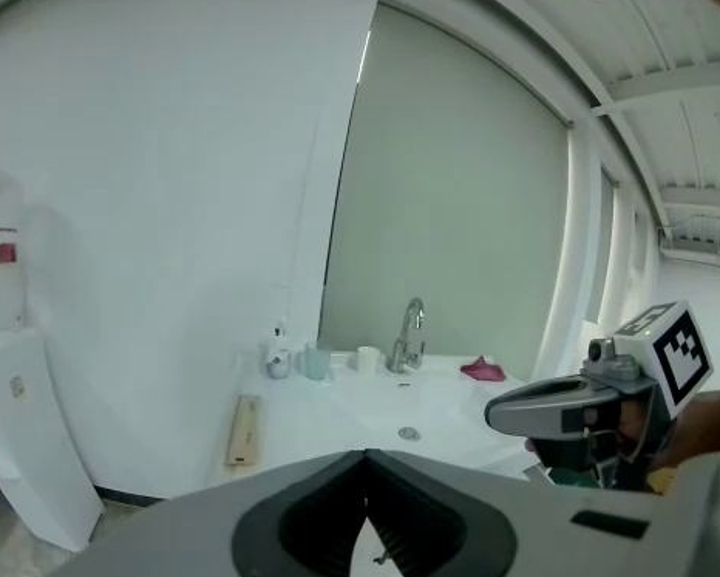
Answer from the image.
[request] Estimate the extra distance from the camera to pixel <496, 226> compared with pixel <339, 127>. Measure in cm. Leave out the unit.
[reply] 43.0
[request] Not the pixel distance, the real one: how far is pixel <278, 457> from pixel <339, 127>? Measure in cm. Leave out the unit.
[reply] 87.3
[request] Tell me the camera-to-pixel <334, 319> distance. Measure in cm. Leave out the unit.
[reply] 88.8
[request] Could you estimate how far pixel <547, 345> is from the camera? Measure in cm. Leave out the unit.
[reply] 133.2
